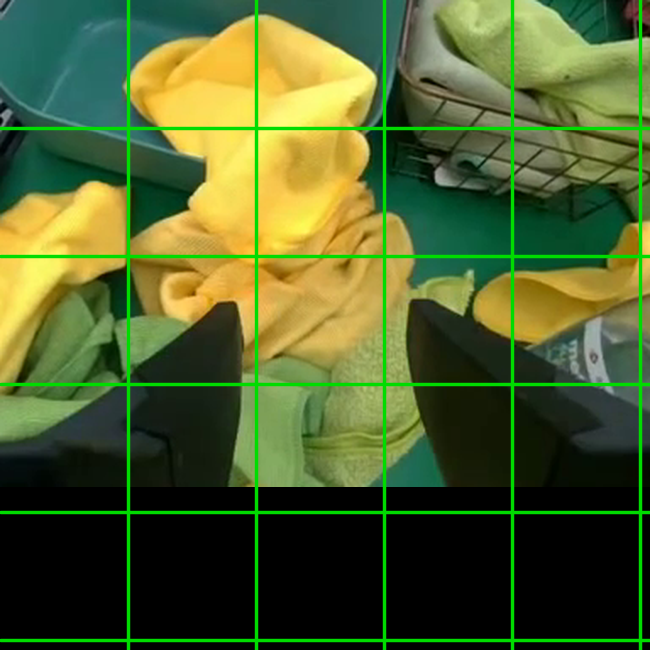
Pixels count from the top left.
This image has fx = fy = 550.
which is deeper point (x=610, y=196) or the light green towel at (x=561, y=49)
Point (x=610, y=196).
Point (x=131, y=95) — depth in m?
0.419 metres.
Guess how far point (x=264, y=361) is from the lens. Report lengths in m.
0.332 metres.
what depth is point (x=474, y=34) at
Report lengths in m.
0.397 metres.
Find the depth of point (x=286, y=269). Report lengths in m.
0.348 metres.
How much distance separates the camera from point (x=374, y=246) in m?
0.381 metres.
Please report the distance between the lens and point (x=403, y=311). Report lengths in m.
0.363 metres.
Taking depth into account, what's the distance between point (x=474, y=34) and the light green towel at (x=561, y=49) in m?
0.060 metres.
